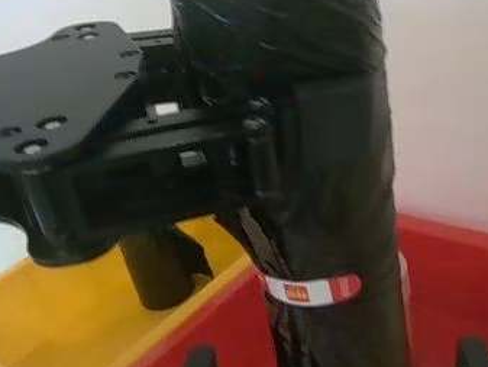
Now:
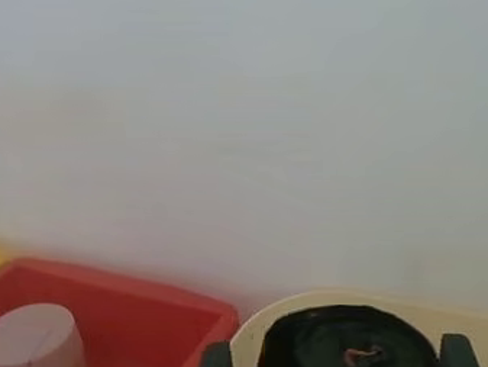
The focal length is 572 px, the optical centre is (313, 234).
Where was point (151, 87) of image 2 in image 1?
[485, 34]
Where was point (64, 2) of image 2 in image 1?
out of view
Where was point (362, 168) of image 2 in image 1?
out of view
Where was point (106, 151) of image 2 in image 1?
[425, 102]
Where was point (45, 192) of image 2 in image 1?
hidden
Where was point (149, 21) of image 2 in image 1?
out of view
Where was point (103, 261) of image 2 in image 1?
[404, 212]
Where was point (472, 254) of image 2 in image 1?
out of view
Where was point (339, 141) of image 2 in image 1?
out of view
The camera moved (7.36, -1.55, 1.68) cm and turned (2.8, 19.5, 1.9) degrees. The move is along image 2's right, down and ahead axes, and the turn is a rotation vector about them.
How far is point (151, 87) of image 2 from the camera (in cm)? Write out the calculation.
Same point in image 1: (485, 34)
Lens distortion: small
With the camera's turn undone = (485, 34) rotated by (-2.8, -19.5, -1.9) degrees = (278, 70)
Disparity in x = 278 − 151 = 127 px
Pixels from centre = 278 − 313 = -35 px
Depth = (focal length × move right − pixels from centre × move ahead) ÷ disparity = (572 × 7.36 − (-35) × 1.68) ÷ 127 = (4209.92 − (-58.8)) ÷ 127 = 4268.72 ÷ 127 = 33.6 cm
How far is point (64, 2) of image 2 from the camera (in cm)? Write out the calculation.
Same point in image 1: out of view, so can't triangulate
Estimated depth ≈ 31.6 cm
